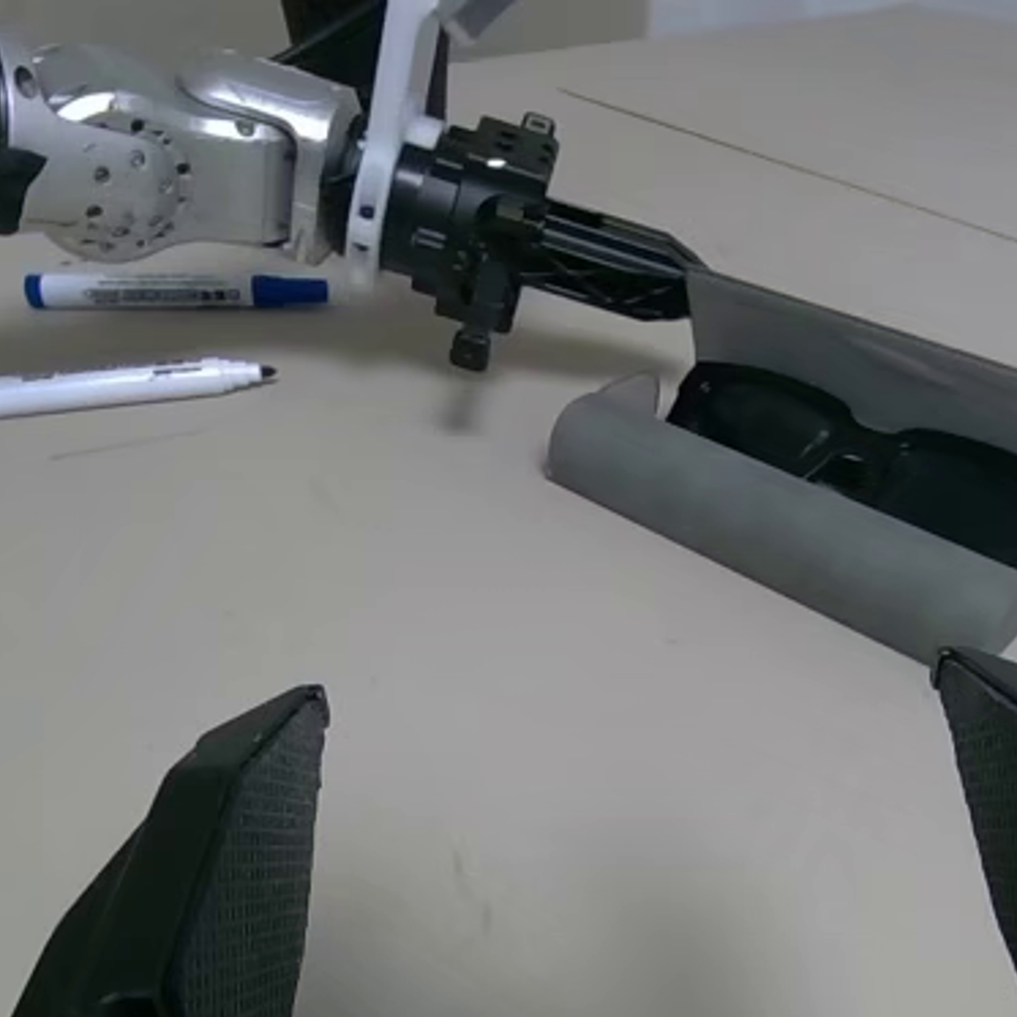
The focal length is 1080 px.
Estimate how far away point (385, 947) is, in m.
0.220
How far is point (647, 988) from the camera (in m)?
0.216
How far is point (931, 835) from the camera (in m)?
0.254
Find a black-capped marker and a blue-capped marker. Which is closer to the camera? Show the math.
Black-capped marker: at (91, 391), depth: about 37.3 cm
Blue-capped marker: at (145, 290), depth: about 43.6 cm
Comparison: 37.3 < 43.6
Closer: black-capped marker
